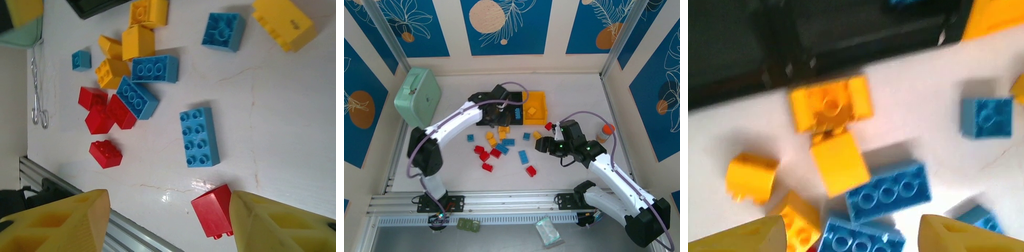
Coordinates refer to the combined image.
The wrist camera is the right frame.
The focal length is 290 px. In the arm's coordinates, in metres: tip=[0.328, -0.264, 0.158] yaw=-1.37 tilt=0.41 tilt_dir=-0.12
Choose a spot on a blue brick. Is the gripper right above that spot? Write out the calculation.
Blue brick: pixel (860, 244)
Spot straight below the gripper: (830, 163)
Error right in the picture ≈ 0.022 m
Error up in the picture ≈ -0.068 m
Picture right, in the arm's axes = (cos(yaw), sin(yaw)) = (cos(-1.37), sin(-1.37)) = (0.199, -0.980)
Picture up, in the arm's axes = (-sin(yaw), cos(yaw)) = (0.980, 0.199)
Move = error right · picture right + error up · picture up = 0.022 · (0.199, -0.980) + (-0.068) · (0.980, 0.199) = (-0.062, -0.035) m
Goal = tip + move = (0.328, -0.264) + (-0.062, -0.035) = (0.266, -0.299) m
Length of the move = √((-0.062)² + (-0.035)²) = 0.071 m
Lined up (within 0.02 m)? 0.071 ≥ 0.02, so no
